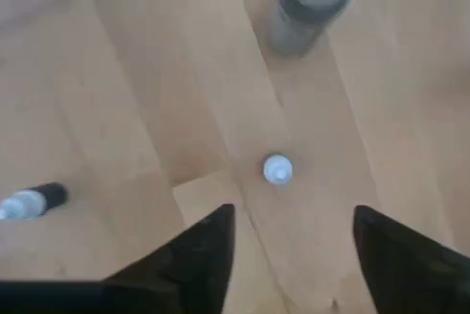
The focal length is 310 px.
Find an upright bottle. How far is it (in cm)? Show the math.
Pixel: (277, 170)
Endpoints: (262, 169), (293, 169)
Size in the image = 293 − 262 = 31 px
True size ≈ 2.0 cm
Distance = focal length × true size ÷ size in the image = 310 × 2.0 ÷ 31 = 20.0 cm
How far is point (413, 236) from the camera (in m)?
0.079
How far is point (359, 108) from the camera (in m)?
0.213
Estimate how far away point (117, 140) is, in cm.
20.6
